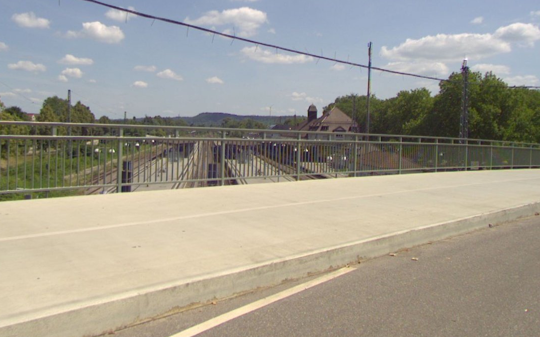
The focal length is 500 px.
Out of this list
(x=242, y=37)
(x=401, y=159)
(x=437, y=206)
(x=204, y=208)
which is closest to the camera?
(x=204, y=208)

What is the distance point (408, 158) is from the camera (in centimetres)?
1688

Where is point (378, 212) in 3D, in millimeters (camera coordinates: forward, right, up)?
(8438, 1719, -679)

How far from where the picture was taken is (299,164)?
41.8ft

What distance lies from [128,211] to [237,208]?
1.72 meters

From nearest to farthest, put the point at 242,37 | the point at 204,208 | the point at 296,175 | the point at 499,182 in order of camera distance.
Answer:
the point at 204,208
the point at 242,37
the point at 296,175
the point at 499,182

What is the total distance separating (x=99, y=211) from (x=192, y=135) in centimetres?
346

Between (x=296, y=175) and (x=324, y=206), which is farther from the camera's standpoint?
(x=296, y=175)

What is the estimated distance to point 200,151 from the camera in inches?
408

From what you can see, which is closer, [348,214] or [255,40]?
[348,214]

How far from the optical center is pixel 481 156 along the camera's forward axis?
21351 millimetres

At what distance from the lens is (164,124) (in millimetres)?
9476

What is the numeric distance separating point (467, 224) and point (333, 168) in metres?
5.34

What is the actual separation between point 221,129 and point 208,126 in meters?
0.38

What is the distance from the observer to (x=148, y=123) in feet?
30.1

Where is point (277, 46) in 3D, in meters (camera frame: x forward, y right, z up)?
(12.65, 0.17, 2.99)

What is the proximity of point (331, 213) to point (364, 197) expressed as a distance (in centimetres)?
240

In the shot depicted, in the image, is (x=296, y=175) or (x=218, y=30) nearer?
(x=218, y=30)

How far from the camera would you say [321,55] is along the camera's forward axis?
46.3 ft

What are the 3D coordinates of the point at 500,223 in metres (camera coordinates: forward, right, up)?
(9.68, 4.07, -0.93)

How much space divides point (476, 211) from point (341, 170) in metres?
5.19

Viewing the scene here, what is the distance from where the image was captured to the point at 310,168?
516 inches

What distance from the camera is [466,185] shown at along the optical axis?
13.9m
